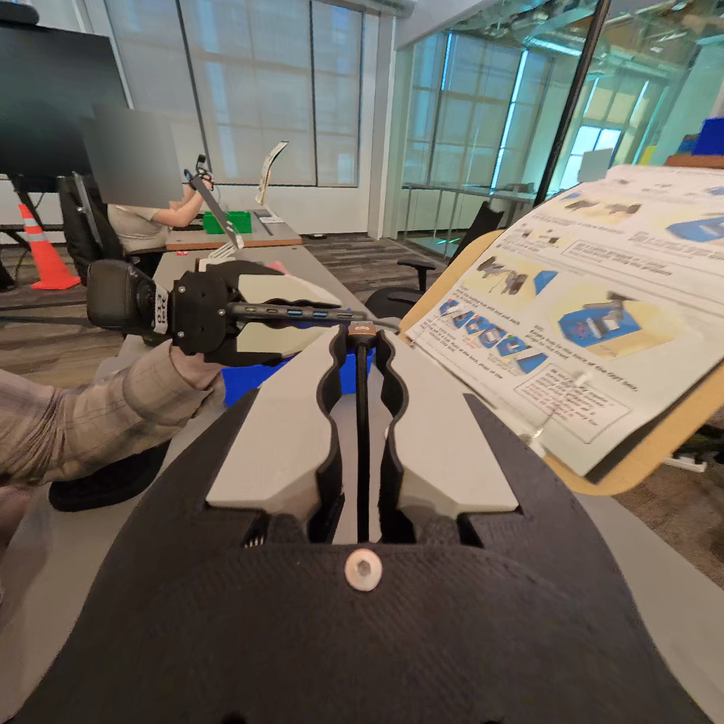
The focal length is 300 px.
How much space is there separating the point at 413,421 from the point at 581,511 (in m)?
0.040

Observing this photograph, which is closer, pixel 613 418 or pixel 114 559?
pixel 114 559

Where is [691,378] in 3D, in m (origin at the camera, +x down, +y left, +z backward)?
(0.014, -0.278, -0.257)

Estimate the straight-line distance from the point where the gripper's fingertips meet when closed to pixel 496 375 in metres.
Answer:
0.252

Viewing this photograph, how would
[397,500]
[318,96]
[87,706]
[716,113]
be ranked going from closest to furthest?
[87,706] → [397,500] → [716,113] → [318,96]

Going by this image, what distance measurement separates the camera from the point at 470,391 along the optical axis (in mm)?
354

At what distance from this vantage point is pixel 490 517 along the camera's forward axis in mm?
62

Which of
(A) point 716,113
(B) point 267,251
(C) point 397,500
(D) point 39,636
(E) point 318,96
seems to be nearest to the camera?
(C) point 397,500

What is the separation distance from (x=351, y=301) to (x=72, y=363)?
6.341 ft

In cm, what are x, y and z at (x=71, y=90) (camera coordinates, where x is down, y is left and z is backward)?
(-219.3, 235.1, -245.5)

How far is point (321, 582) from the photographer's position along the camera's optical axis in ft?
0.158

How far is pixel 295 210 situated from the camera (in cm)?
488.0

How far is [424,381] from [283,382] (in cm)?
4.5

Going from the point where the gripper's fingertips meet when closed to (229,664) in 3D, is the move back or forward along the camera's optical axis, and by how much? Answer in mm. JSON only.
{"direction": "back", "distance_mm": 112}

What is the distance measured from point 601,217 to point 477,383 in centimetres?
27.2

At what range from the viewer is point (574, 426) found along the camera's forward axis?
0.905 feet

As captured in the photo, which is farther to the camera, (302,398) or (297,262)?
(297,262)

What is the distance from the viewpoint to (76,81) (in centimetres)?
244.6

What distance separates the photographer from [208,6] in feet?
11.498

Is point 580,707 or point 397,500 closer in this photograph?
point 580,707

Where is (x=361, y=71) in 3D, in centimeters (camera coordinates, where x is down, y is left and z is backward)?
(-414.0, 1.3, -432.8)

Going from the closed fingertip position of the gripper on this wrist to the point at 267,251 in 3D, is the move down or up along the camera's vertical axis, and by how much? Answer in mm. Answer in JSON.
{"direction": "up", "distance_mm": 622}

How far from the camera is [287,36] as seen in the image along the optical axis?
388.0 cm

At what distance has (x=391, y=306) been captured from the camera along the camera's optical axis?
1663 millimetres

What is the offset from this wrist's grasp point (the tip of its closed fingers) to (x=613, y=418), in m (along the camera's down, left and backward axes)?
(0.064, -0.220, -0.114)

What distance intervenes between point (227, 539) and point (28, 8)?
4047 mm

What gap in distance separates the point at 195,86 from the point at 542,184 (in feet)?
14.896
